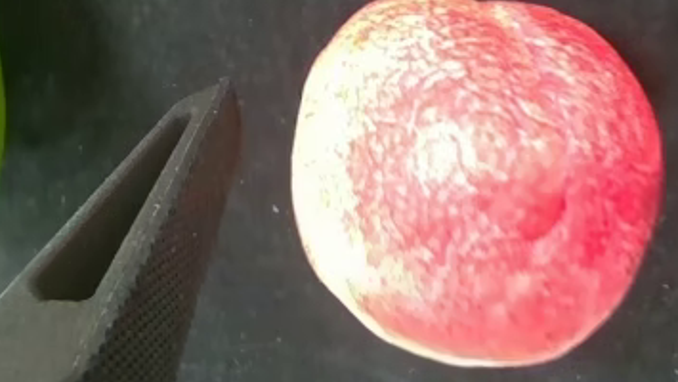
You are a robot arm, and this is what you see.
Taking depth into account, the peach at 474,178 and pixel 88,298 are 6 cm apart.
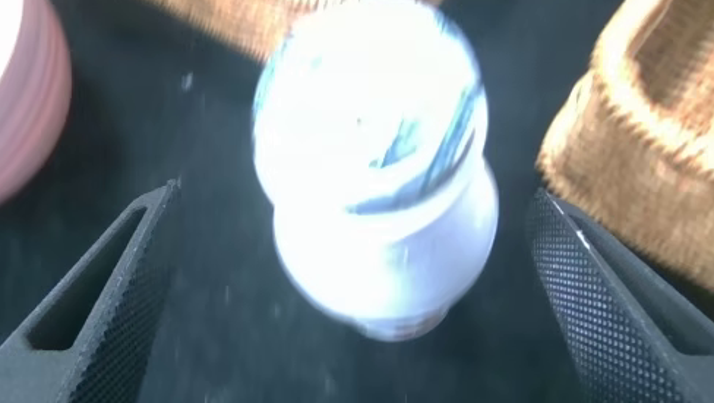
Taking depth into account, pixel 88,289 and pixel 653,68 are 22 cm apart.
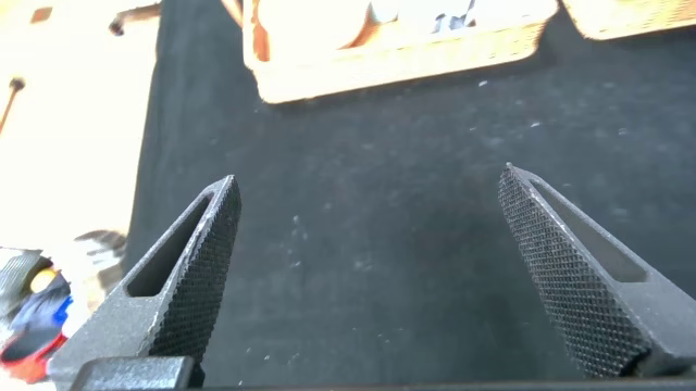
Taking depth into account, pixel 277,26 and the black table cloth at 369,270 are 39 cm apart.
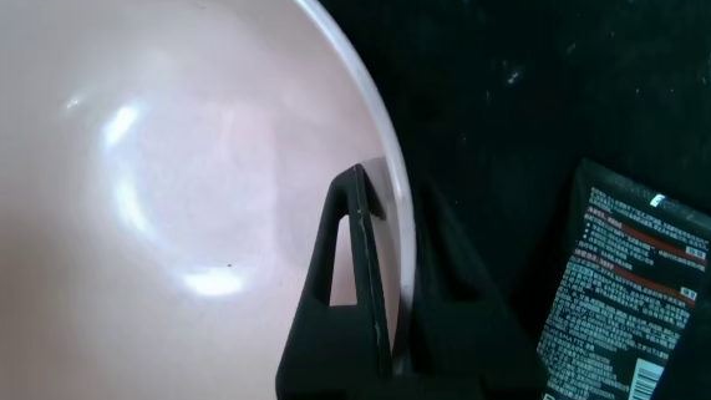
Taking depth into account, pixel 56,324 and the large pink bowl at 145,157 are 7 cm apart.
